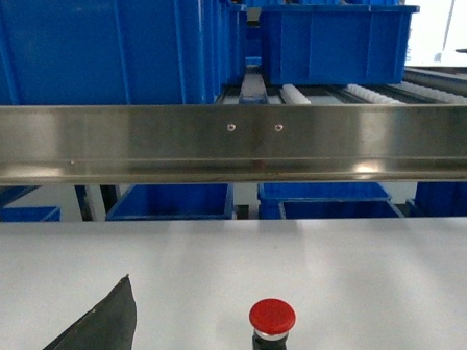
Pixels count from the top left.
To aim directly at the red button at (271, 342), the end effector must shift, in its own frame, down.
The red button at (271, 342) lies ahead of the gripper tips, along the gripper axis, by 169 millimeters.
